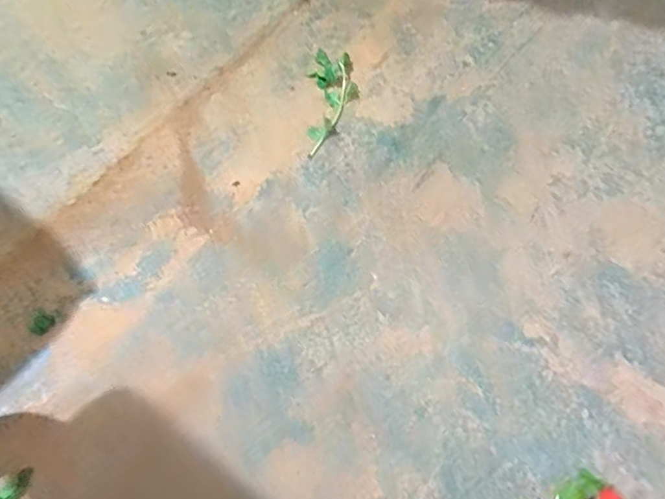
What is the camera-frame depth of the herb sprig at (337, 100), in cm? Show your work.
Edge pixels: (318, 48), (318, 150)
Physical span across the line of sight ~ 14.4 cm
Apparent span = 150 - 48 = 102 px
Focal length ~ 470 px
Depth = focal length * physical span / apparent span = 470 * 14.4 / 102 = 66.4 cm
